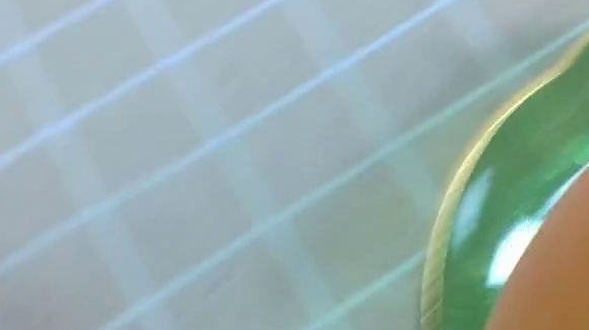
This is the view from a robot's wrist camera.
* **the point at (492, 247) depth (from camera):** 0.26 meters
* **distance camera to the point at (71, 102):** 0.36 meters
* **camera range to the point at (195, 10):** 0.37 meters
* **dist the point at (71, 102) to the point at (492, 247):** 0.18 meters
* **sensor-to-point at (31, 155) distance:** 0.35 meters
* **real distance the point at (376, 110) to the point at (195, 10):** 0.09 meters
